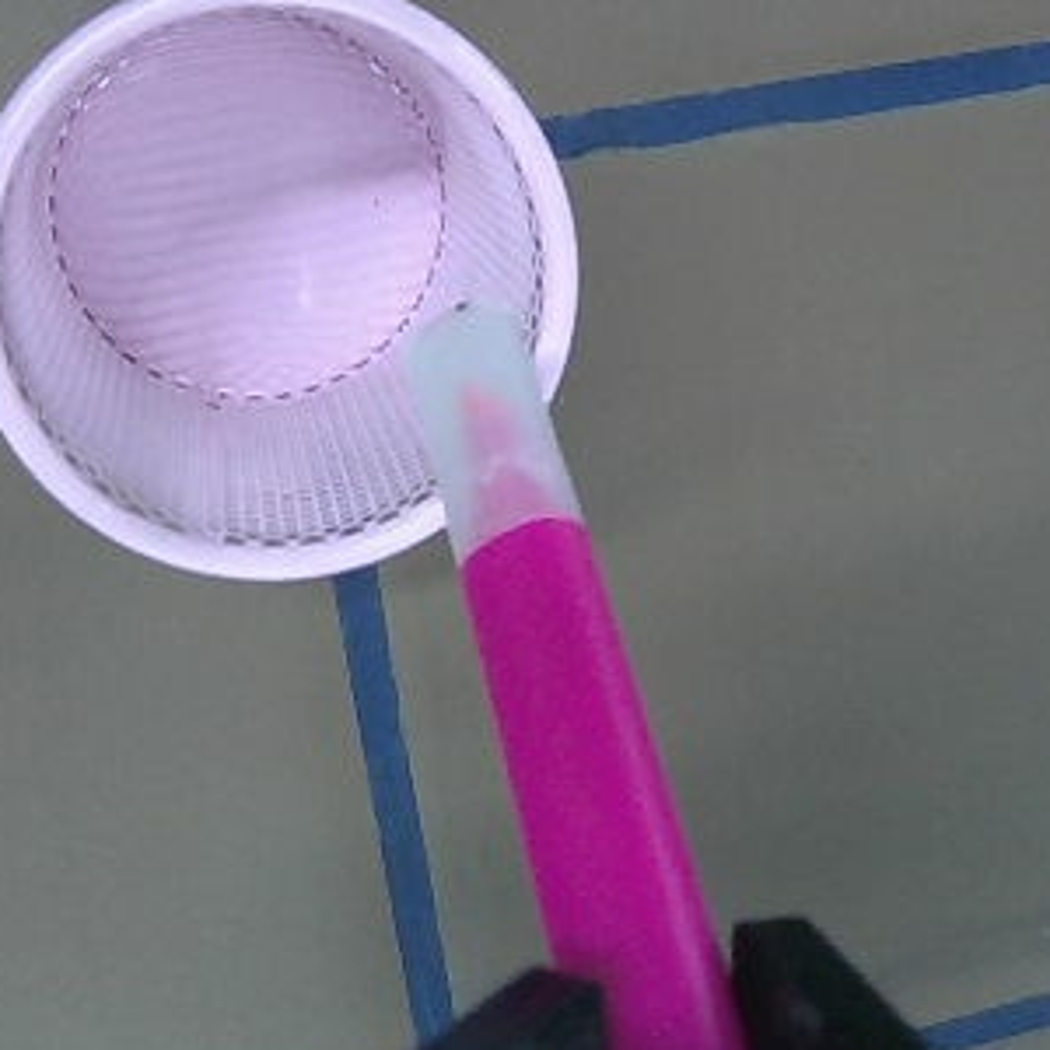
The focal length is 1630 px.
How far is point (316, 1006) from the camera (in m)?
0.381
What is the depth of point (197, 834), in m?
0.363
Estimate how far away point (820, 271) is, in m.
0.363
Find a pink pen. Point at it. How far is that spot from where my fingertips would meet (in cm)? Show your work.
Where the fingertips would meet: pixel (662, 1006), depth ≈ 16.0 cm
Pink pen: pixel (610, 855), depth ≈ 15.7 cm
Forward = object depth − fingertip depth = 15.7 − 16.0 = -0.3 cm
Right of the fingertips ≈ -0.5 cm
Down from the fingertips ≈ -1.6 cm
Straight-line distance = √(forward² + right² + down²) = √((-0.3)² + (-0.5)² + (-1.6)²) = 1.7 cm
